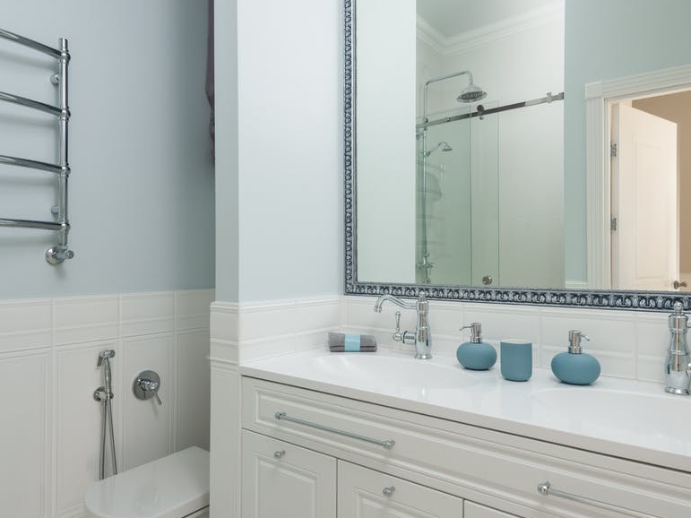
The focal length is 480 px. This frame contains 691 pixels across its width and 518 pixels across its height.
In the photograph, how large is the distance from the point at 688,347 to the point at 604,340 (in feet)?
0.56

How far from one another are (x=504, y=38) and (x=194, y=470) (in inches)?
64.8

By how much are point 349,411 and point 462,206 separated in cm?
74

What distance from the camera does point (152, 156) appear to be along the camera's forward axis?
1.80 metres

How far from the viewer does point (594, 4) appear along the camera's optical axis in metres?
1.23

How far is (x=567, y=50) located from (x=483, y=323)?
768 mm

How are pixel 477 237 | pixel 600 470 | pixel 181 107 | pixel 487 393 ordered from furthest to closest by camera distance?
pixel 181 107 > pixel 477 237 > pixel 487 393 > pixel 600 470

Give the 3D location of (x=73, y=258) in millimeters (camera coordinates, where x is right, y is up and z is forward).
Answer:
(-874, 2, 1588)

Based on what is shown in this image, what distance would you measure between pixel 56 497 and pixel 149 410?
1.21ft

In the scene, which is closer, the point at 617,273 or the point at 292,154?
the point at 617,273

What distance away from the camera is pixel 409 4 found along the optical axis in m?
1.61

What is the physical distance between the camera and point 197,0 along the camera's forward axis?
78.0 inches

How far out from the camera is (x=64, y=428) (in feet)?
5.16

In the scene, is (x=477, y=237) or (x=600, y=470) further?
(x=477, y=237)

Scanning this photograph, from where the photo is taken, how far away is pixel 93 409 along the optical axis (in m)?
1.65

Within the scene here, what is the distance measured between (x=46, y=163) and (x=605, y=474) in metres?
1.63

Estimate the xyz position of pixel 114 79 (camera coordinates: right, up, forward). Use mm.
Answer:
(-799, 623, 1700)

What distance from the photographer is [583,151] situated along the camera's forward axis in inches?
49.5

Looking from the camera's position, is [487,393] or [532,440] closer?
[532,440]

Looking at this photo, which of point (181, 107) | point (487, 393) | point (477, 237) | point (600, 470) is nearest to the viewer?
point (600, 470)

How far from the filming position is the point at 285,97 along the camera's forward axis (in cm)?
149

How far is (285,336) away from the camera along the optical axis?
1474mm

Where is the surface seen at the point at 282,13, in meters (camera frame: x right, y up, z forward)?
(-0.19, 0.75, 1.48)
